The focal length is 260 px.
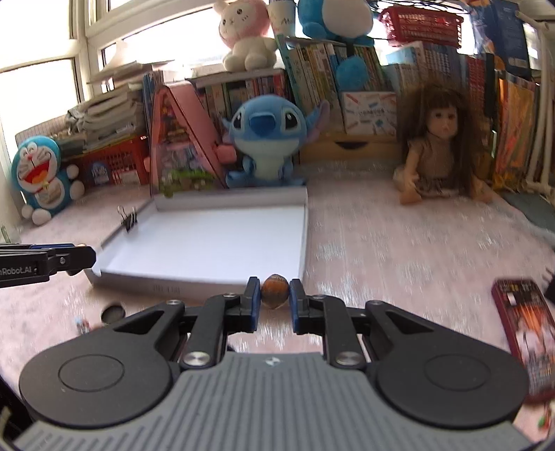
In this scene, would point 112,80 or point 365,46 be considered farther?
point 112,80

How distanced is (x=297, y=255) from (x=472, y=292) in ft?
0.748

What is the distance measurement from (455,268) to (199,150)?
0.476 metres

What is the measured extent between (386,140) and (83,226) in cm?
70.2

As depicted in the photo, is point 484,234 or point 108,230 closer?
point 484,234

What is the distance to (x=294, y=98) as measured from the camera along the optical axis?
0.555 metres

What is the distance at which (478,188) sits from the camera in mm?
392

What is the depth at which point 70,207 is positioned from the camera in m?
0.577

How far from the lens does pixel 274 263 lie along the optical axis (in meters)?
0.323

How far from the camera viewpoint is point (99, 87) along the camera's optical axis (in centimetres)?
71.9

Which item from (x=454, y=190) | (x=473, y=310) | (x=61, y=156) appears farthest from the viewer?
(x=61, y=156)

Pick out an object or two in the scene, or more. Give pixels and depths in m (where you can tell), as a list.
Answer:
- phone (525, 334)
- black binder clip (129, 219): 0.396 m
- pink snowflake-patterned table (399, 243): 0.332 m
- doll (441, 152): 0.413 m
- small blurred toy (82, 324): 0.227 m

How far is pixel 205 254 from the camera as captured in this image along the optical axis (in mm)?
350

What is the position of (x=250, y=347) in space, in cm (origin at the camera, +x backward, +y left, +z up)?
(-22.3, 2.4, -11.4)

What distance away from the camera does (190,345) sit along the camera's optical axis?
0.062 metres

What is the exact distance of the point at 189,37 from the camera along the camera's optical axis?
62.5 centimetres

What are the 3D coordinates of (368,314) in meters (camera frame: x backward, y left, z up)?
(-0.085, -0.032, -0.031)

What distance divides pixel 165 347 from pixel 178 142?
50.7cm
